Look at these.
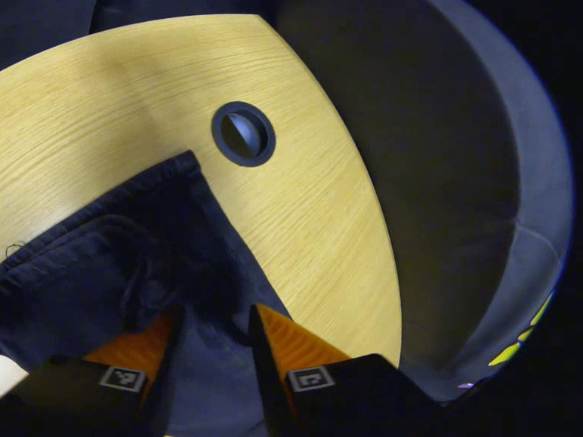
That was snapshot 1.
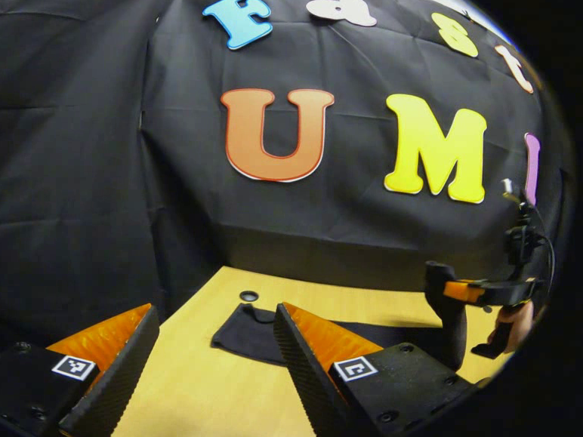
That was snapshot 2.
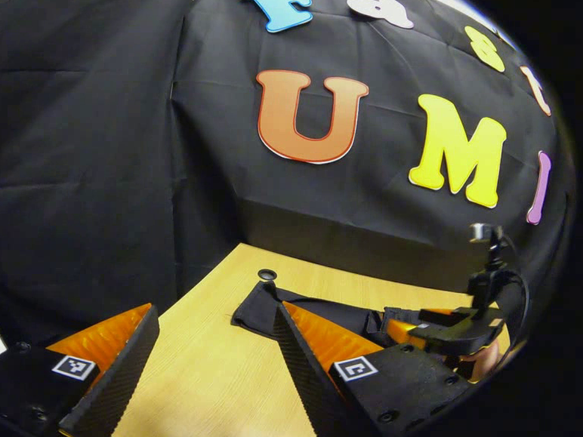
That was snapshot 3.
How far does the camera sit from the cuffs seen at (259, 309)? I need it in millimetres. 484
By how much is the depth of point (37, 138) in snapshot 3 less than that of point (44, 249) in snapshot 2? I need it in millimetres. 87
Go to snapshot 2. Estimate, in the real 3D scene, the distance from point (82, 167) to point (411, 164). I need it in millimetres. 842
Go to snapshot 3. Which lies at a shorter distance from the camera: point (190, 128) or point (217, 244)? point (190, 128)
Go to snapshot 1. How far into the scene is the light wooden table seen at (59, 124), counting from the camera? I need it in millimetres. 109
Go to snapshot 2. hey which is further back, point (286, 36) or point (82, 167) point (286, 36)
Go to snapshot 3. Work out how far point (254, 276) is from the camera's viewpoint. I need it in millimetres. 614
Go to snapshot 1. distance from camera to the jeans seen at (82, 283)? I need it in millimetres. 120
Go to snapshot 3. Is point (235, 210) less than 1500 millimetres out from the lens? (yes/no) yes
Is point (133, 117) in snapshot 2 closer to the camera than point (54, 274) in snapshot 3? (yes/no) no
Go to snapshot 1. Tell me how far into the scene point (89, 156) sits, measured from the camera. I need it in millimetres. 131
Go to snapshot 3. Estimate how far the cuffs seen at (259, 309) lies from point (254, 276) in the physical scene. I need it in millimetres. 142
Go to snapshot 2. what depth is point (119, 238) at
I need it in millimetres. 555
